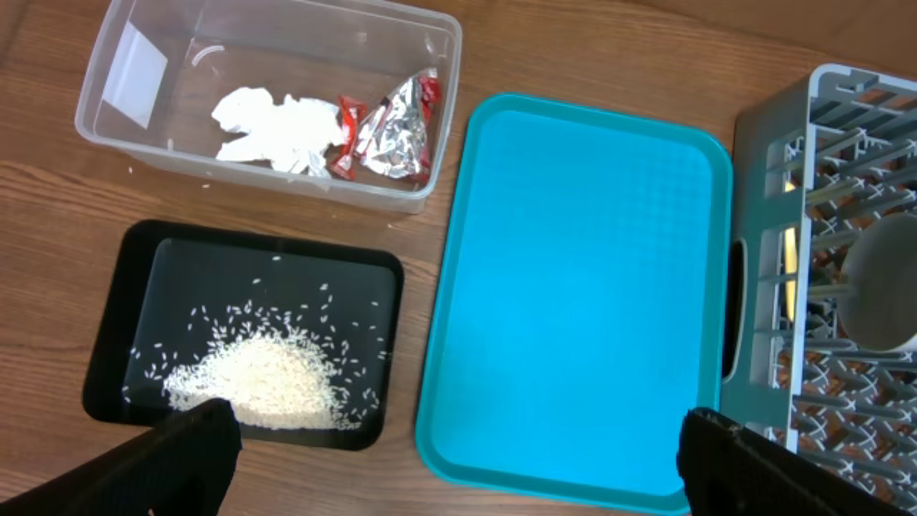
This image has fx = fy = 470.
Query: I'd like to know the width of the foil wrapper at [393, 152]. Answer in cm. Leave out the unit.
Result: 6.4
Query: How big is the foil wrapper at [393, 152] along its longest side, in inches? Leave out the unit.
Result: 3.8
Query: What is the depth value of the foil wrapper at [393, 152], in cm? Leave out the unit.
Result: 49.1
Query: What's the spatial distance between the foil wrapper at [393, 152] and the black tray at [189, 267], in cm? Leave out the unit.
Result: 24.0
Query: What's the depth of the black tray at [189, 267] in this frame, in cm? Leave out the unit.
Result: 47.5
